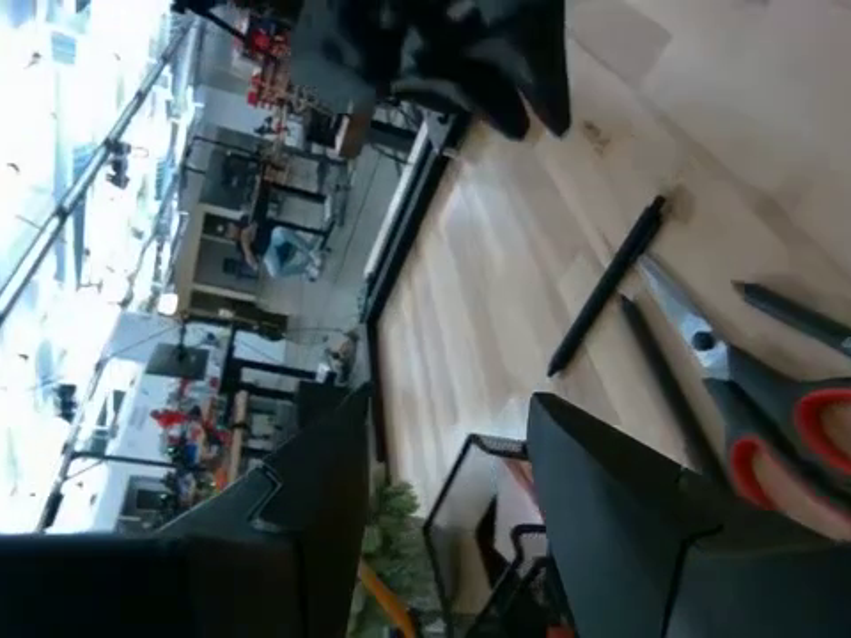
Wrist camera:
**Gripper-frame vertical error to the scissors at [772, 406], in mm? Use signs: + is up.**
-62

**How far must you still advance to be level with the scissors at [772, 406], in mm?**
124

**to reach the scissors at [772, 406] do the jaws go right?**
yes

